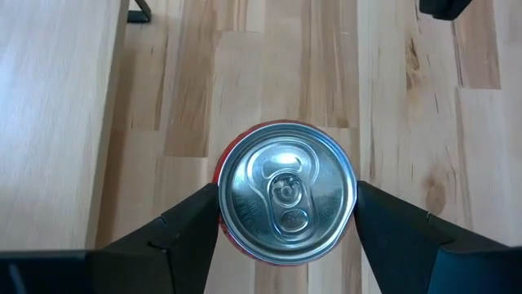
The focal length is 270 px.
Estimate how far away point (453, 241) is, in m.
0.060
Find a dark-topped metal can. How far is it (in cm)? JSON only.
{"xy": [285, 175], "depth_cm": 10.2}
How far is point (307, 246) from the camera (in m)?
0.099
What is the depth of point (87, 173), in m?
0.182
